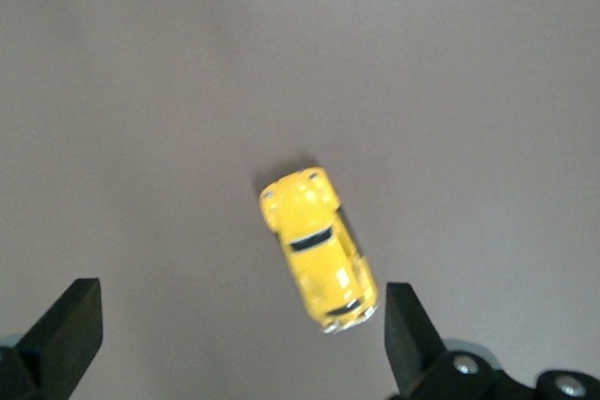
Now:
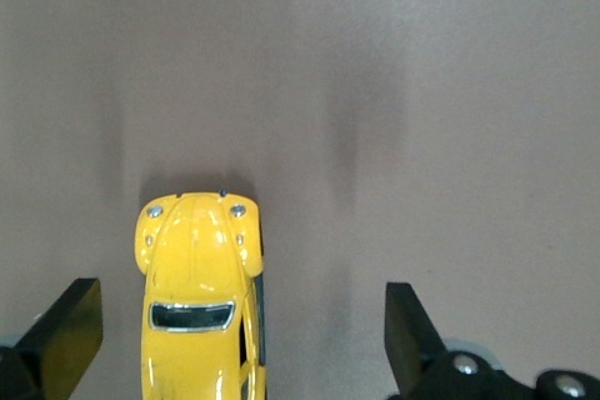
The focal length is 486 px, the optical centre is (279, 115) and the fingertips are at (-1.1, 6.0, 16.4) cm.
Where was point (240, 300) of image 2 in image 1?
[334, 223]
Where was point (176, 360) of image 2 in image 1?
[312, 265]
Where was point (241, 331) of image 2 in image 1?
[341, 239]
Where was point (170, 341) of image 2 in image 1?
[306, 256]
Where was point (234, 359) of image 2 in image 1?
[342, 255]
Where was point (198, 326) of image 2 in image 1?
[317, 244]
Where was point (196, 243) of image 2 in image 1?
[298, 203]
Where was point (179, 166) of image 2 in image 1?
[268, 164]
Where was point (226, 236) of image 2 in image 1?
[313, 193]
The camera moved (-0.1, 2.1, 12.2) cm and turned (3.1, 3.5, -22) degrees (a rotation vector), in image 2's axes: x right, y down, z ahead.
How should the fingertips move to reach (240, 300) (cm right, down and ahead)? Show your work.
In image 1: (334, 223)
Lens distortion: small
Corrected for the turn = (334, 223) rotated by (-3.1, -3.5, 22) degrees = (255, 257)
Disparity in y = 257 - 300 = -43 px
Pixels from centre = 257 - 115 = 142 px
Depth = (focal length * move down - pixels from centre * move ahead) / disparity = (486 * 2.1 - 142 * 12.2) / (-43) = (1020.6 - 1732.4) / (-43) = -711.8 / (-43) = 16.6 cm
Right of the camera = (x - centre x) * depth / focal length = (240 - 279) * 16.6 / 486 = -1.3 cm
Down from the camera = (y - centre y) * depth / focal length = (300 - 115) * 16.6 / 486 = 6.3 cm
From the fingertips = (right, down, depth) - fingertips = (-1.3, 6.3, 16.6) - (-1.1, 6.0, 16.4) = (-0.2, 0.3, 0.2) cm
Between the fingers? yes
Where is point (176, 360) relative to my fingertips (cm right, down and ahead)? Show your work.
In image 1: (312, 265)
Lens distortion: small
Corrected for the turn = (312, 265) rotated by (-3.1, -3.5, 22) degrees = (219, 290)
Disparity in y = 290 - 360 = -70 px
Pixels from centre = 290 - 115 = 175 px
Depth = (focal length * move down - pixels from centre * move ahead) / disparity = (486 * 2.1 - 175 * 12.2) / (-70) = (1020.6 - 2135) / (-70) = -1114.4 / (-70) = 15.9 cm
Right of the camera = (x - centre x) * depth / focal length = (176 - 279) * 15.9 / 486 = -3.4 cm
Down from the camera = (y - centre y) * depth / focal length = (360 - 115) * 15.9 / 486 = 8.0 cm
From the fingertips = (right, down, depth) - fingertips = (-3.4, 8.0, 15.9) - (-1.1, 6.0, 16.4) = (-2.3, 2.0, -0.5) cm
Between the fingers? no
